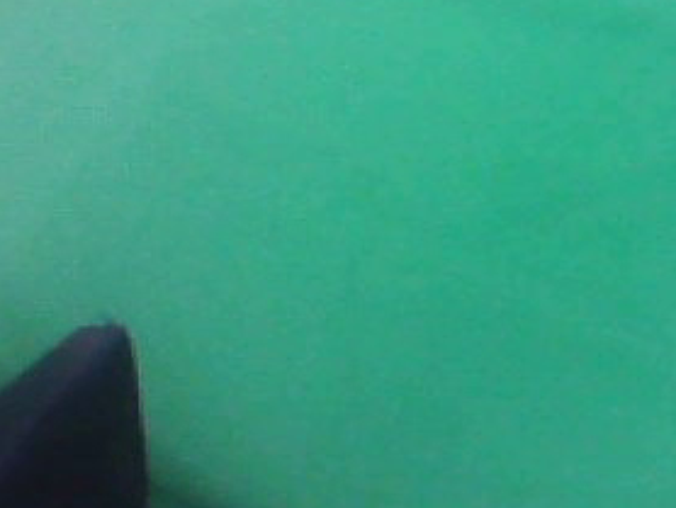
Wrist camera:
The photo places the spot at <327, 117> at a depth of 0.407 m.
From the viewpoint of this photo, the spot at <258, 404> is 0.367 m away.
The distance separating the spot at <327, 117> and the spot at <86, 127> is roughly 0.079 m.
The photo places the spot at <186, 81> at a depth of 0.417 m.
